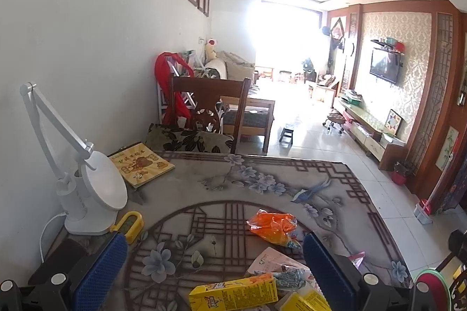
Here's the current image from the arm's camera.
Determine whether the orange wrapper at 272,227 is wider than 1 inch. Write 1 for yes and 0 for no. 1
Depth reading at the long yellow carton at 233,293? 11.1 inches
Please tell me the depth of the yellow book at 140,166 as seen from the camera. 26.2 inches
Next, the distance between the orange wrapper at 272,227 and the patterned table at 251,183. 8.5 inches
